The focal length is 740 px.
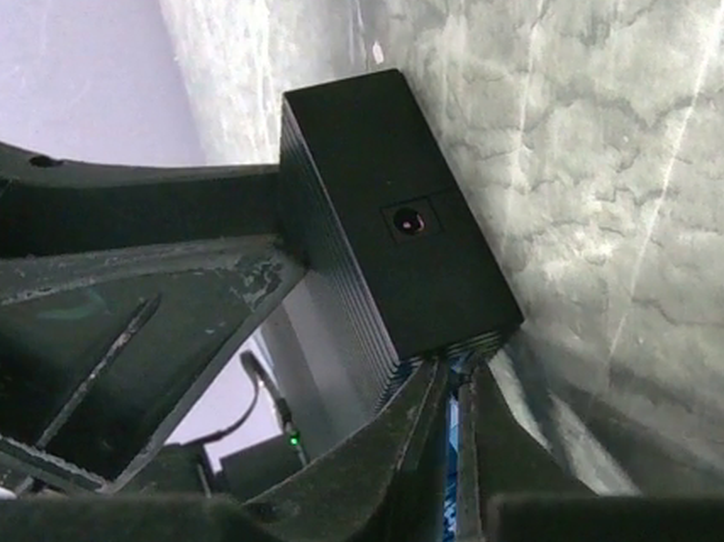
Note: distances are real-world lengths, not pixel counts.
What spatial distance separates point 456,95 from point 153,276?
8.9 cm

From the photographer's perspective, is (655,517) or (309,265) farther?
(309,265)

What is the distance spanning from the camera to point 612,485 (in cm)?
13.1

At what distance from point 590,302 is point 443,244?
3.9 centimetres

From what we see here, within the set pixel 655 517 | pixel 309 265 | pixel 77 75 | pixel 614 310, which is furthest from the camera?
pixel 77 75

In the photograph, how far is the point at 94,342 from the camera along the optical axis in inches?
7.77

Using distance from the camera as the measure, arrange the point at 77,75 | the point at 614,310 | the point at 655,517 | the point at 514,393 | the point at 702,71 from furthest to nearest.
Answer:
the point at 77,75, the point at 514,393, the point at 614,310, the point at 702,71, the point at 655,517

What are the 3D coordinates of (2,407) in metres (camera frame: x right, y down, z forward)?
(-0.089, 0.034, 0.200)

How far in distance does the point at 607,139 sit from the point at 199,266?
115 mm

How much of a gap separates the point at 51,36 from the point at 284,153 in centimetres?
54.1

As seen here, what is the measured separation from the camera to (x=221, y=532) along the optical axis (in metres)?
0.038

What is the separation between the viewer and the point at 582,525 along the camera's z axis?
0.031 meters

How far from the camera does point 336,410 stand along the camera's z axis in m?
0.208

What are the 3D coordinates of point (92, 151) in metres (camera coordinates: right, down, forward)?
(-0.229, -0.103, 0.683)

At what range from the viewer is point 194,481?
1.592ft

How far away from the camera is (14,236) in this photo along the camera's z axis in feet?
0.743

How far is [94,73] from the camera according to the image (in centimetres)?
66.2

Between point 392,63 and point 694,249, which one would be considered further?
point 392,63

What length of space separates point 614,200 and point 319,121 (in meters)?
0.076

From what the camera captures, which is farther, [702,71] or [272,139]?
[272,139]

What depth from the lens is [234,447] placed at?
57.0 cm

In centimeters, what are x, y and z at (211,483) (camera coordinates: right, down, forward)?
(-9.4, 13.7, 49.1)
